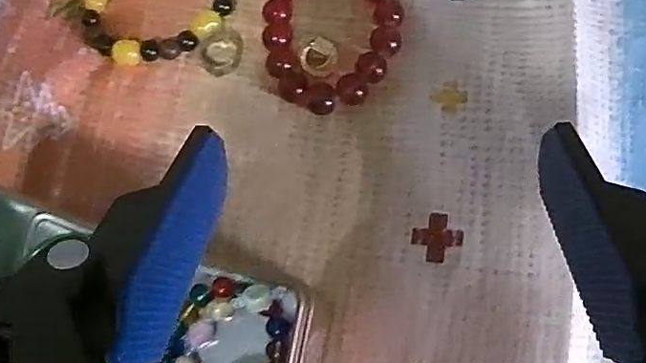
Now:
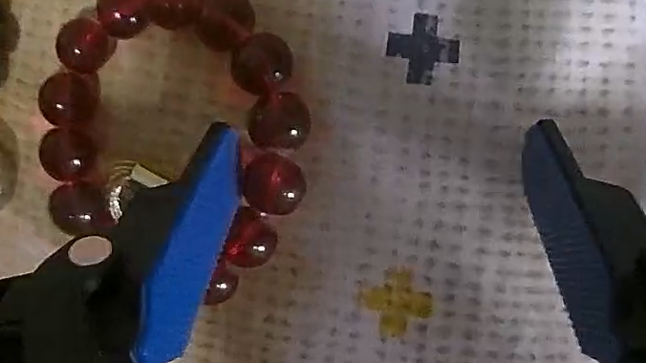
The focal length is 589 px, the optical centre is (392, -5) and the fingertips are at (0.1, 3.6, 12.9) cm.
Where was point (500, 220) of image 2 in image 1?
[500, 58]
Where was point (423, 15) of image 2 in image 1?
out of view
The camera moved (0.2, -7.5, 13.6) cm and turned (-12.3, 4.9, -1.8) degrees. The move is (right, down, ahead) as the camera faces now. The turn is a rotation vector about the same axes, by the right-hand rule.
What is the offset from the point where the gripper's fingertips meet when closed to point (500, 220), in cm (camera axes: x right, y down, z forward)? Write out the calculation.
In image 1: (500, 58)
Lens distortion: large, but it mostly cancels out here
With the camera's turn undone = (500, 58) rotated by (12.3, -4.9, 1.8) degrees = (448, -66)
Parallax in y = -66 - 220 = -286 px
Pixels from centre = -66 - (-5) = -61 px
Depth = (focal length * move down - pixels from centre * move ahead) / parallax = (589 * (-7.5) - (-61) * 13.6) / (-286) = (-4417.5 - (-829.6)) / (-286) = -3587.9 / (-286) = 12.5 cm
Right of the camera ≈ 2.5 cm
Down from the camera ≈ 5.1 cm
Offset = (right, down, depth) - fingertips = (2.5, 5.1, 12.5) - (0.1, 3.6, 12.9) = (2.4, 1.5, -0.4) cm
Between the fingers? maybe
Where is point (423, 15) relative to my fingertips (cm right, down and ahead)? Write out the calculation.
In image 1: out of view, so can't triangulate
Depth ≈ 13.5 cm
Right of the camera = (x - centre x) * depth / focal length = (423 - 392) * 13.5 / 589 = 0.7 cm
Down from the camera = (y - centre y) * depth / focal length = (15 - (-5)) * 13.5 / 589 = 0.5 cm
Offset = (right, down, depth) - fingertips = (0.7, 0.5, 13.5) - (0.1, 3.6, 12.9) = (0.6, -3.1, 0.6) cm
Between the fingers? no
